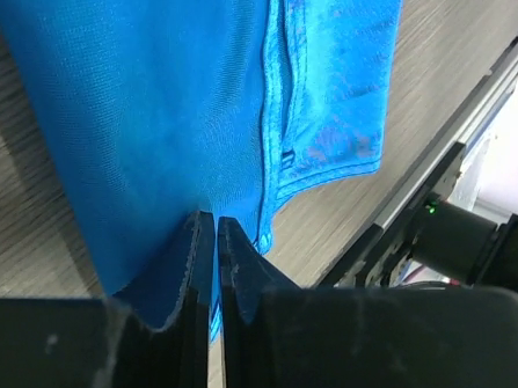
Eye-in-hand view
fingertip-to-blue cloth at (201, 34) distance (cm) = 6.0
